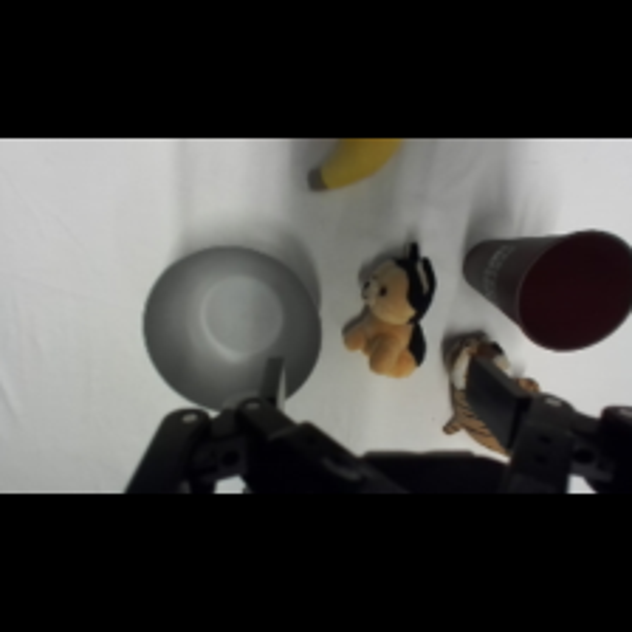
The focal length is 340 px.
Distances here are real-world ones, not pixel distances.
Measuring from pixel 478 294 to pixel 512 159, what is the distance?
0.14 metres

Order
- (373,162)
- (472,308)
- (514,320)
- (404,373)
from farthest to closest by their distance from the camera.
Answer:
(472,308)
(404,373)
(373,162)
(514,320)

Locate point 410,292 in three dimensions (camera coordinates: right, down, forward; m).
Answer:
(0.088, -0.027, 0.323)

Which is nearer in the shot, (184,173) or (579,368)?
(184,173)

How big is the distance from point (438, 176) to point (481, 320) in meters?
0.17

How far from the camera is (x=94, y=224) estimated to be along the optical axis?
1.189 feet

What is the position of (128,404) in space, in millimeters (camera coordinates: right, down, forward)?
(-236, 106, 426)

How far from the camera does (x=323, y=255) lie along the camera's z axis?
375 millimetres

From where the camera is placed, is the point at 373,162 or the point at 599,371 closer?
the point at 373,162

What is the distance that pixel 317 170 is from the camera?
1.149ft

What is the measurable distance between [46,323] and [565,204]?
59.4cm

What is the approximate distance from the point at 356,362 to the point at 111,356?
29.4 cm

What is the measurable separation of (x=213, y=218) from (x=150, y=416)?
260 millimetres

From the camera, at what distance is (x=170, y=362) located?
369 mm

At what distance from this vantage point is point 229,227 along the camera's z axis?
36.5 centimetres

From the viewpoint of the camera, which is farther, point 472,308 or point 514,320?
point 472,308

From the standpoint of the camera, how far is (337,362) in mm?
413

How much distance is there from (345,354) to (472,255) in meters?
0.18

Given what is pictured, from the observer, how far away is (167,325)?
364mm

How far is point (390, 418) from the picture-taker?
17.26 inches

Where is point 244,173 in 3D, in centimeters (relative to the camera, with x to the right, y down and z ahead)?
(-7.5, -15.1, 35.0)

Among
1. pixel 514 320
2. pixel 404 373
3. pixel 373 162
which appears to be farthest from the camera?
pixel 404 373

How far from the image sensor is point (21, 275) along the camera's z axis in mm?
377
